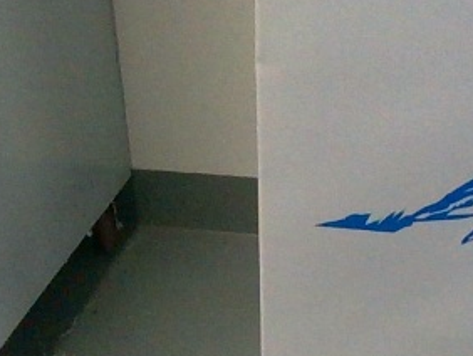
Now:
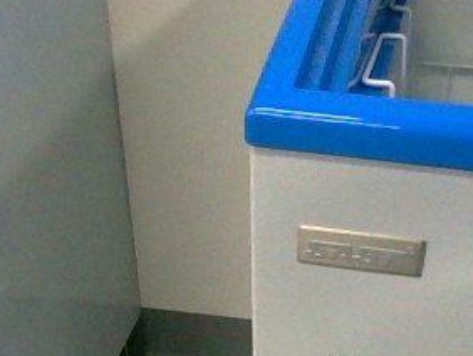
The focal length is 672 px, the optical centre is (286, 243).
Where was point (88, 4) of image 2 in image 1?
out of view
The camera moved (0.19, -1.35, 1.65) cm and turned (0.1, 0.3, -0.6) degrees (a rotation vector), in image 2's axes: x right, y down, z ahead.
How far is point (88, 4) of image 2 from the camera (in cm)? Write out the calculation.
Same point in image 1: out of view, so can't triangulate
Estimated depth ≈ 84.1 cm
